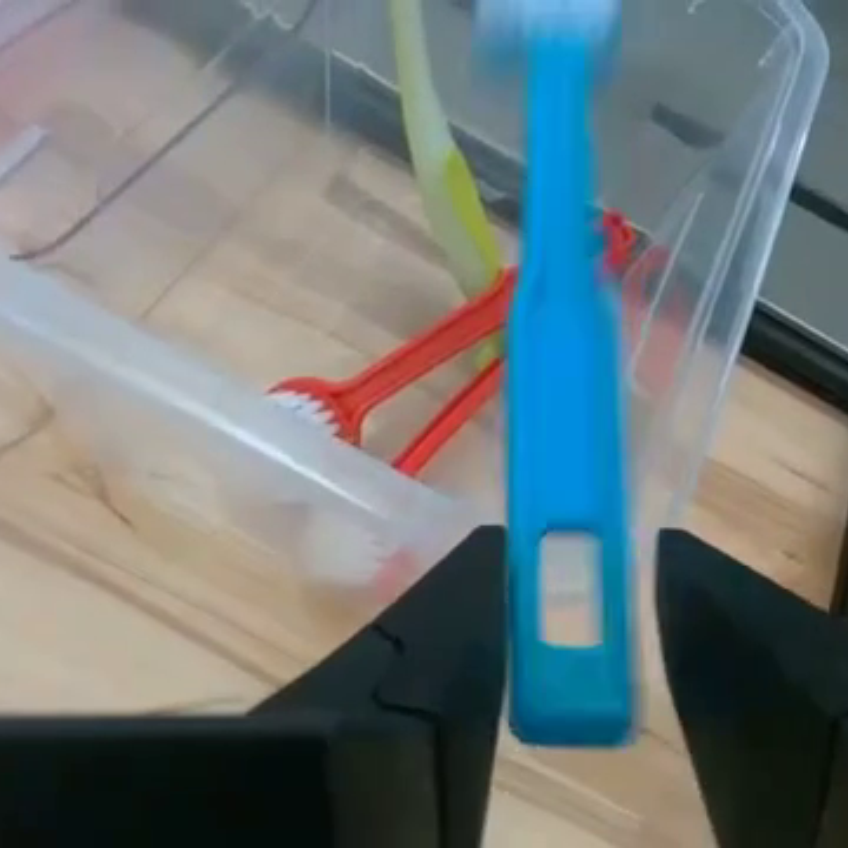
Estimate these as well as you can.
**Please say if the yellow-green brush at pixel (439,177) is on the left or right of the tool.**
Compared with the jaws, the yellow-green brush at pixel (439,177) is off to the left.

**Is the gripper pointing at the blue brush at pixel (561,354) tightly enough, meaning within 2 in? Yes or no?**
Yes

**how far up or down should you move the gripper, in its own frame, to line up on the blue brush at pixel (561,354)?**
The gripper's vertical error to the blue brush at pixel (561,354), expressed in its own frame, is 2.6 cm up.

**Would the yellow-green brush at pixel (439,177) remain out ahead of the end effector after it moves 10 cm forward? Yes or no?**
Yes

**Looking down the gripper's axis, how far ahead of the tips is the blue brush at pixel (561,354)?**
To be level with the blue brush at pixel (561,354), the gripper must still advance 1.4 cm.

